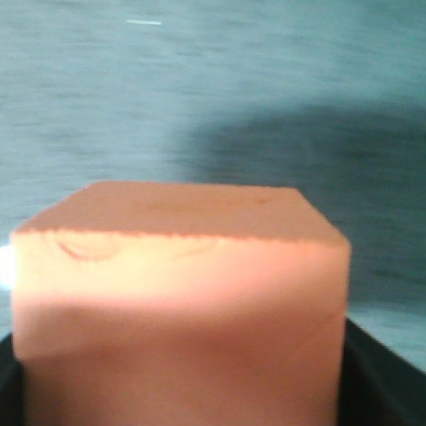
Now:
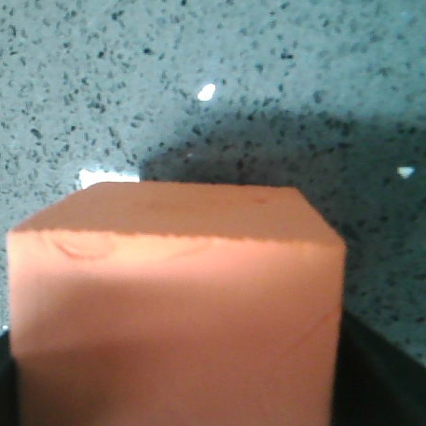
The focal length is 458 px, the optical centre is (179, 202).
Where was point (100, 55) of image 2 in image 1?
out of view
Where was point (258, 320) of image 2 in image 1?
moved
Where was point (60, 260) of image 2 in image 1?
moved
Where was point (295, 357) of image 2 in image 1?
moved
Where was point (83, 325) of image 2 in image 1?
moved
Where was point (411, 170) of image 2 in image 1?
hidden
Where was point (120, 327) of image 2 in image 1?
moved
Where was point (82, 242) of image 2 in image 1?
moved
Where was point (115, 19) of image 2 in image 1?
out of view
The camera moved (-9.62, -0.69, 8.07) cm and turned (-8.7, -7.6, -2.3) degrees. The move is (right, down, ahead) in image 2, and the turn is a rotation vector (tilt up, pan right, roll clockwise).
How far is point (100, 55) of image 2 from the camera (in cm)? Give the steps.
Same point in image 1: out of view, so can't triangulate
Estimated depth: about 14.5 cm
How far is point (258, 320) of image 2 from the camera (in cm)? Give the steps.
Same point in image 1: it moved, so can't triangulate
Estimated depth: about 7.5 cm
